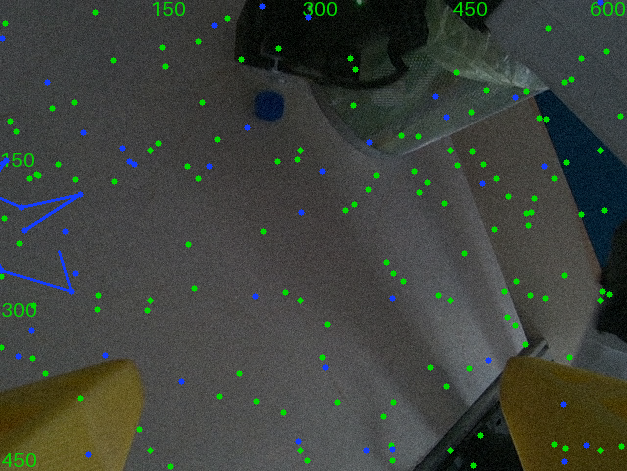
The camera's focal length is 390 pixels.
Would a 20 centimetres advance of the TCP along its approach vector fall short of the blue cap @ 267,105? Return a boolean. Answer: true
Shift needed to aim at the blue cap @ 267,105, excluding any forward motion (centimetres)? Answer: Slide 5.3 centimetres left and 1.9 centimetres up.
